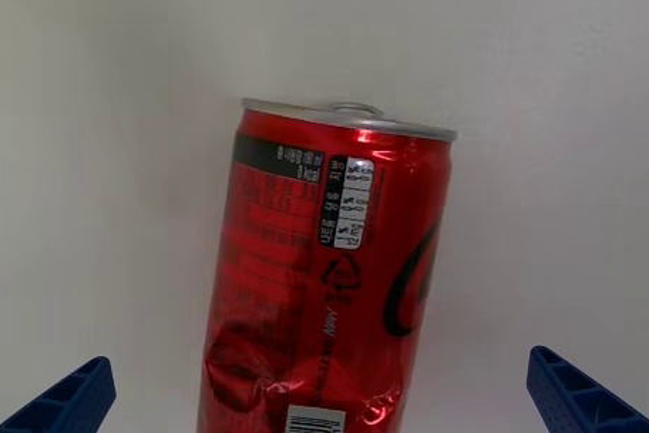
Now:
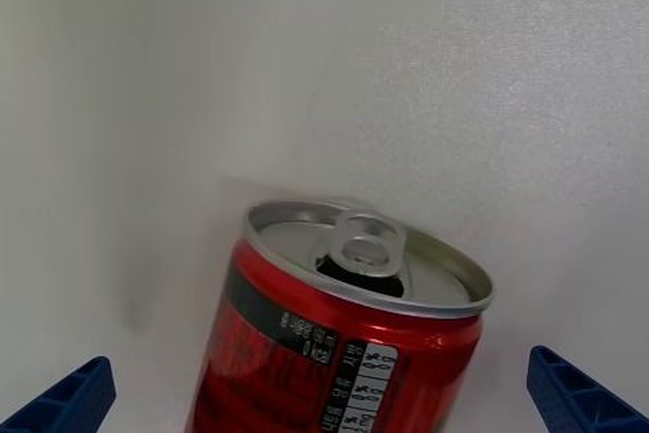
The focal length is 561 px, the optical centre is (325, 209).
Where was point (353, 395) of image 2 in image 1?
[342, 207]
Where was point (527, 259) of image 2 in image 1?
[496, 136]
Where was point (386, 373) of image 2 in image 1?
[367, 184]
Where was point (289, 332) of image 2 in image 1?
[285, 162]
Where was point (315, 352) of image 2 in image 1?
[307, 173]
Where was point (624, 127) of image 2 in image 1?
[561, 9]
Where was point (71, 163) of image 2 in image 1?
[101, 101]
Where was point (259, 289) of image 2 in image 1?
[258, 136]
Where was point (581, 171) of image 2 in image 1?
[531, 52]
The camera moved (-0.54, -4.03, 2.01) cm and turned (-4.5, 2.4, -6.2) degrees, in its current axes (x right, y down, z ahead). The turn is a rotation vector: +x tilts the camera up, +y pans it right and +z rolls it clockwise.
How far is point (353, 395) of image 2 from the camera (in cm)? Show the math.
In image 1: (342, 207)
Lens distortion: small
Corrected for the turn = (342, 207) rotated by (4.5, -2.4, 6.2) degrees = (321, 164)
Shift in y = 164 − 395 = -231 px
Pixels from centre = 164 − 209 = -45 px
Depth = (focal length × move down − pixels from centre × move ahead) ÷ shift = (561 × (-4.03) − (-45) × 2.01) ÷ (-231) = (-2260.83 − (-90.45)) ÷ (-231) = -2170.38 ÷ (-231) = 9.4 cm
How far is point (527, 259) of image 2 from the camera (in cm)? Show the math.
In image 1: (496, 136)
Lens distortion: small
Corrected for the turn = (496, 136) rotated by (4.5, -2.4, 6.2) degrees = (482, 110)
Shift in y = 110 − 259 = -149 px
Pixels from centre = 110 − 209 = -99 px
Depth = (focal length × move down − pixels from centre × move ahead) ÷ shift = (561 × (-4.03) − (-99) × 2.01) ÷ (-149) = (-2260.83 − (-198.99)) ÷ (-149) = -2061.84 ÷ (-149) = 13.8 cm
